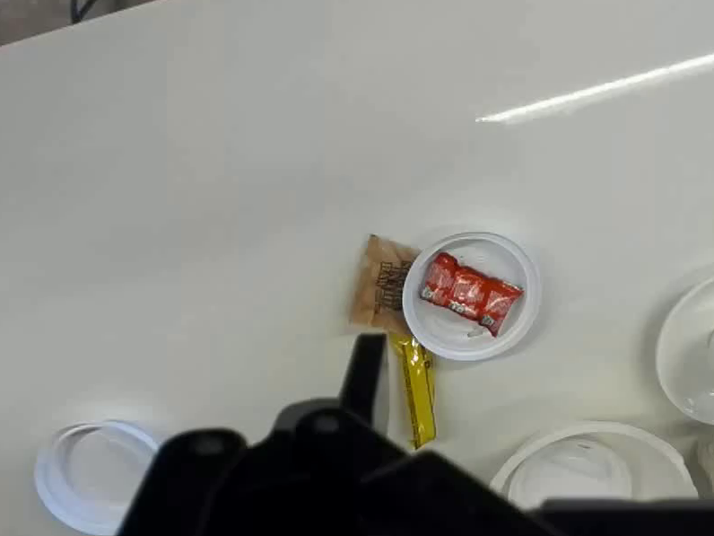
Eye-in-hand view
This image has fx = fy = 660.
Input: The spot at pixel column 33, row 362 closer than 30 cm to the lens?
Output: No.
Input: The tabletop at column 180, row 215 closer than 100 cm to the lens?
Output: Yes.
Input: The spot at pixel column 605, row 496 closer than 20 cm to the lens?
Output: No.
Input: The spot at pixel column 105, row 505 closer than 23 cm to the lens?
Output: No.
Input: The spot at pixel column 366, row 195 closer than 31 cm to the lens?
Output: No.
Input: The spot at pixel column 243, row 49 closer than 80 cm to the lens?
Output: Yes.
